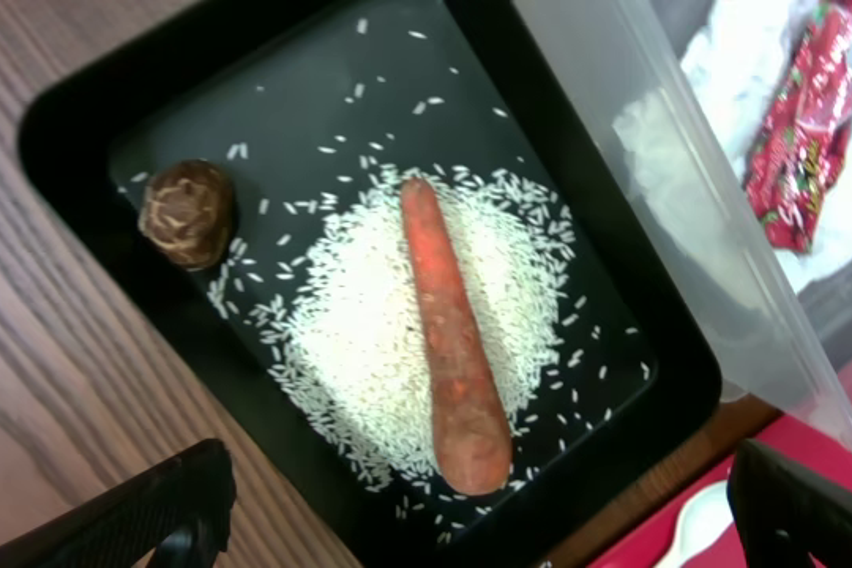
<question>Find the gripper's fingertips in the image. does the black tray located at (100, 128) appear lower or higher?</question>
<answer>The black tray located at (100, 128) is higher in the image.</answer>
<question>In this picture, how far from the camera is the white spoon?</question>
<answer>From the lens, the white spoon is about 29.6 cm away.</answer>
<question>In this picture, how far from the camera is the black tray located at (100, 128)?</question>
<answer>From the lens, the black tray located at (100, 128) is about 20.0 cm away.</answer>
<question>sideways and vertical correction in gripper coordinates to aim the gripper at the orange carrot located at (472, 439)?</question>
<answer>The sideways and vertical offset from the gripper's axis to the orange carrot located at (472, 439) is 0.5 cm to the left and 8.8 cm down.</answer>
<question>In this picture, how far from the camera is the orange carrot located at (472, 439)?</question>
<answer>From the lens, the orange carrot is about 22.6 cm away.</answer>
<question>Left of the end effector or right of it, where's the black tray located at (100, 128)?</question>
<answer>Compared with the jaws, the black tray located at (100, 128) is off to the left.</answer>
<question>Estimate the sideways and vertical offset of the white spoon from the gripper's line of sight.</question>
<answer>Along its own axes, the gripper should go toward the white spoon by 13.0 cm to the right and 17.9 cm down.</answer>
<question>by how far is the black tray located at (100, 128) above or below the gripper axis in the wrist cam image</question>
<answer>In tool coordinates, the vertical delta from the gripper's pointing axis to the black tray located at (100, 128) is 4.0 cm up.</answer>
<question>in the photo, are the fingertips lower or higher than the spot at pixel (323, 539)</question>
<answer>The fingertips are higher in the photo.</answer>
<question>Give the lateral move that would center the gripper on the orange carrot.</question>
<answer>Measured left/right from the fingertips, the orange carrot sits 0.5 cm to the left.</answer>
